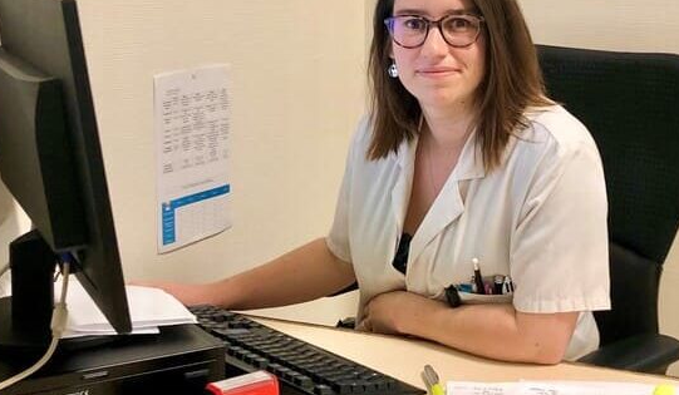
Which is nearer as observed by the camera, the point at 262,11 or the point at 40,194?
the point at 40,194

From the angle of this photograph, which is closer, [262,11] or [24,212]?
[24,212]

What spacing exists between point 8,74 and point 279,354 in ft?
1.66

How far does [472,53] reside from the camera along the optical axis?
1.74 m

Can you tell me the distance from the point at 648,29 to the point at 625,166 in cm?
53

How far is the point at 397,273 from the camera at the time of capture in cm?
184

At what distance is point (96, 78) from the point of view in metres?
1.75

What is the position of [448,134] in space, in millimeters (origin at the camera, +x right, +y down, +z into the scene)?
(184, -106, 1837)

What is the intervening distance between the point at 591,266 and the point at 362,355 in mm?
365

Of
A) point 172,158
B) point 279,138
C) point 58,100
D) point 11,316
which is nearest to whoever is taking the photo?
point 58,100

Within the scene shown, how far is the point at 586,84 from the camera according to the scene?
201 cm

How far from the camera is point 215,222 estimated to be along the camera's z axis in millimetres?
2110

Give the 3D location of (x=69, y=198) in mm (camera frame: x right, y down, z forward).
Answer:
(-296, 1, 1223)

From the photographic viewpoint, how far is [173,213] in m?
1.98

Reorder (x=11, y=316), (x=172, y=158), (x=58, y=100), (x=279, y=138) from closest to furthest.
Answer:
1. (x=58, y=100)
2. (x=11, y=316)
3. (x=172, y=158)
4. (x=279, y=138)

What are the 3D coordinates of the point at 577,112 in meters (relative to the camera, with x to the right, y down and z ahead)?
(0.45, -0.16, 2.02)

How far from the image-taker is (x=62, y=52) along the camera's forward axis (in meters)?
1.17

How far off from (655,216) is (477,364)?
22.1 inches

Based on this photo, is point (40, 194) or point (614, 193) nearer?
point (40, 194)

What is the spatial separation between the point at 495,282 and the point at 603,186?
227 mm

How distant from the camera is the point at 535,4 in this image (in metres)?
2.48

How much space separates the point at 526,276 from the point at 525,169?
0.59 feet

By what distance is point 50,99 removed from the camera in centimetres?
120
